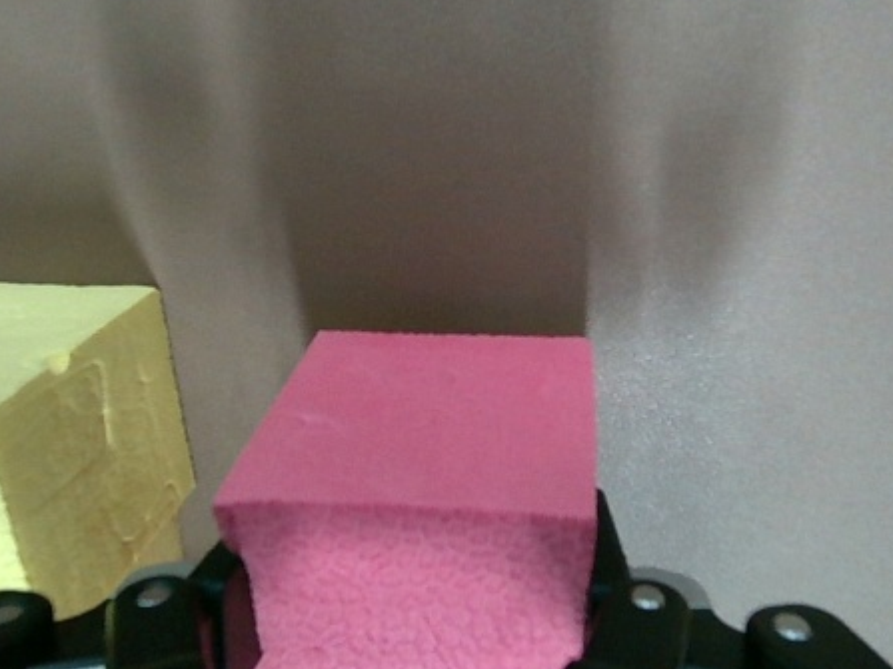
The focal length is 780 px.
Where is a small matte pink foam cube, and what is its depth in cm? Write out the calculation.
Pixel: (404, 508)
Opposite edges: (222, 530), (594, 530)
Size in the image = 594 - 222 = 372 px
True size ≈ 5.8 cm
Depth = focal length × true size / size in the image = 780 × 5.8 / 372 = 12.2 cm
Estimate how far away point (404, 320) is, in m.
0.187
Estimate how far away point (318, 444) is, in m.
0.132
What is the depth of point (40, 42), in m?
0.175
